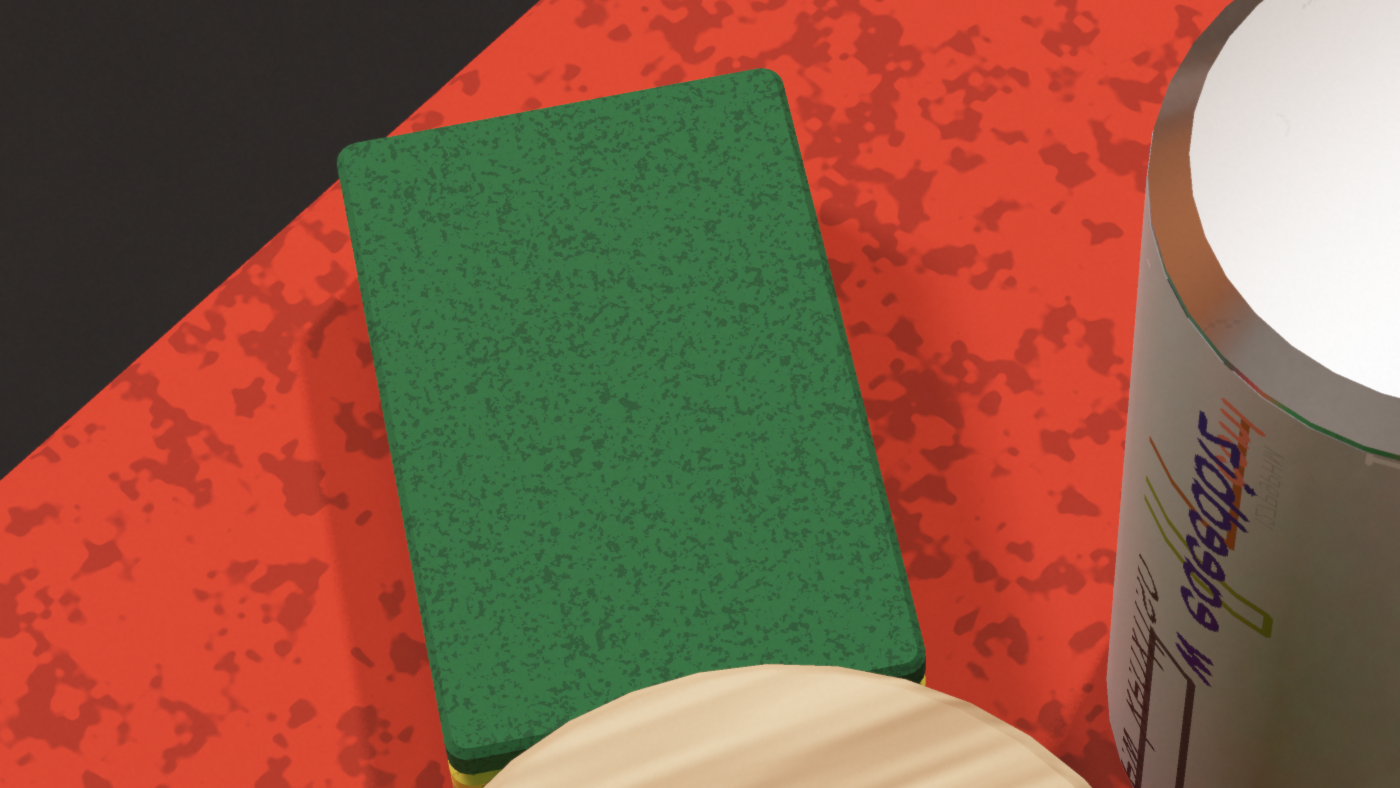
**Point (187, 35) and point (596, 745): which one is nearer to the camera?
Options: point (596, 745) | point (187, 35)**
point (596, 745)

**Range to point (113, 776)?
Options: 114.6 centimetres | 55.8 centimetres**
55.8 centimetres

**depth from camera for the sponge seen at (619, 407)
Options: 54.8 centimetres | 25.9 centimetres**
54.8 centimetres

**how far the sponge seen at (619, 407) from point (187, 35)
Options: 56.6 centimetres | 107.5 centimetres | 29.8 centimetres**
107.5 centimetres

